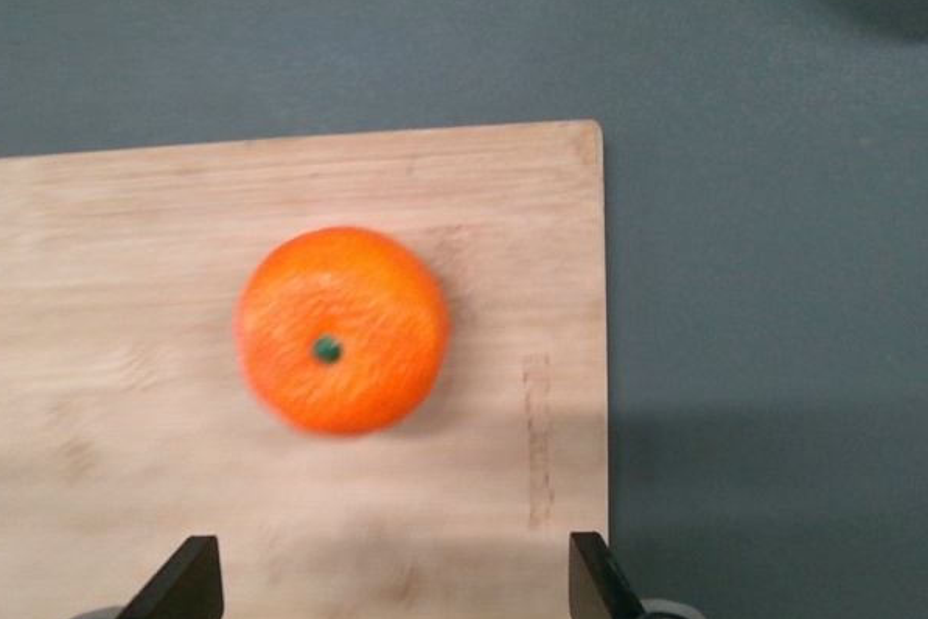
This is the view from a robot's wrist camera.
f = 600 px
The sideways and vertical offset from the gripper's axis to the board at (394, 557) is 0.6 cm left and 3.0 cm down.
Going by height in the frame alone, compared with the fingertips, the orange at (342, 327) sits higher.
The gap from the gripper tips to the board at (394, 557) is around 8.2 cm.
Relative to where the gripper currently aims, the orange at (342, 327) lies 1.6 cm left and 6.6 cm up.
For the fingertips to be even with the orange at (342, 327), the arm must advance 1.6 cm.
